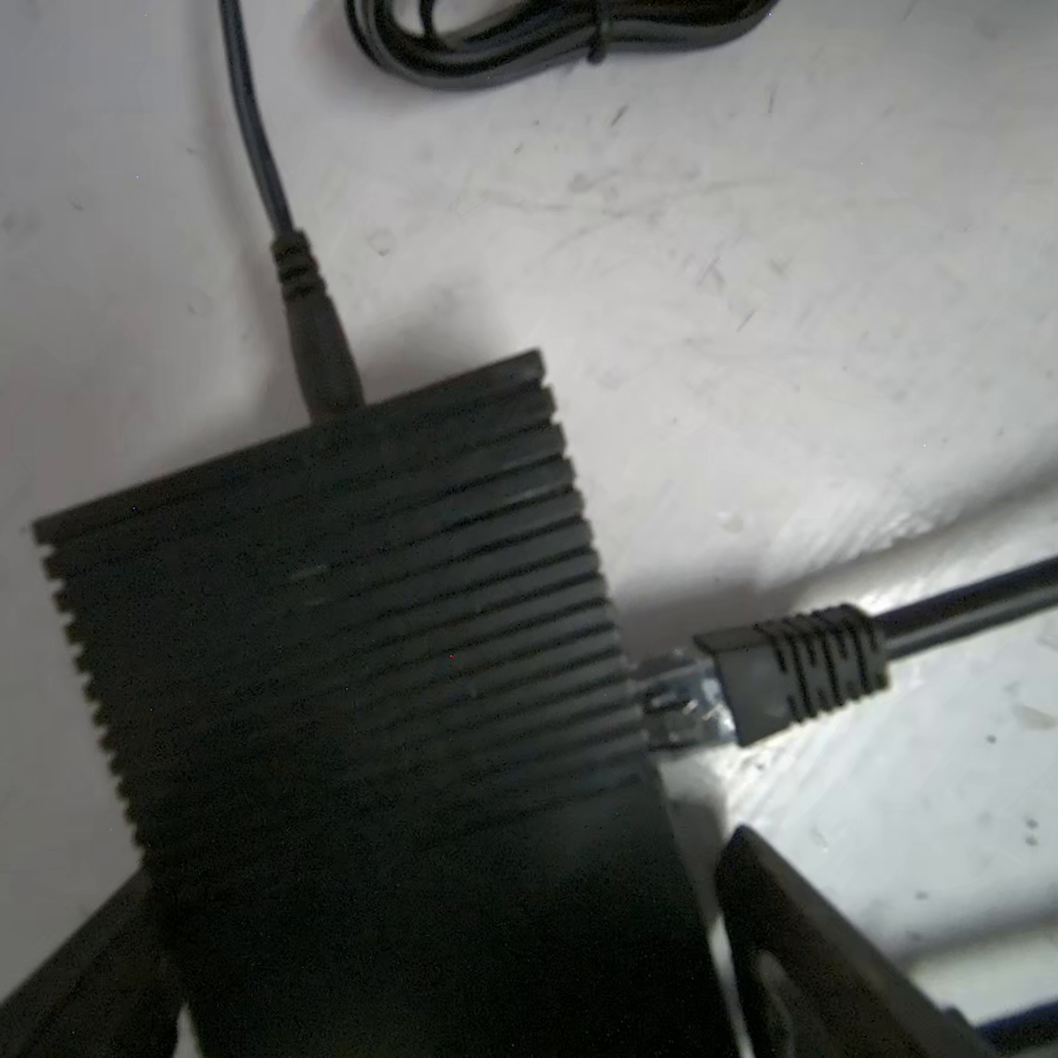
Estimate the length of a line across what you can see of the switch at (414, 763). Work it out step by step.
Real size ≈ 6.4 cm
Opposite edges: (137, 843), (638, 699)
Apparent size = √((638 − 137)² + (843 − 699)²) = 521 px
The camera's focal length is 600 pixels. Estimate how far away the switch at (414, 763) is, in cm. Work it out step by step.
Distance = focal length × real size / apparent size = 600 × 6.4 / 521 = 7.4 cm
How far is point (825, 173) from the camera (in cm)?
9.3
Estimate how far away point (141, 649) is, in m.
0.072
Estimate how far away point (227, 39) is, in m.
0.097
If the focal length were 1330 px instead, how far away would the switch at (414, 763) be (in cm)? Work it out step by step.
Distance = focal length × real size / apparent size = 1330 × 6.4 / 521 = 16.3 cm
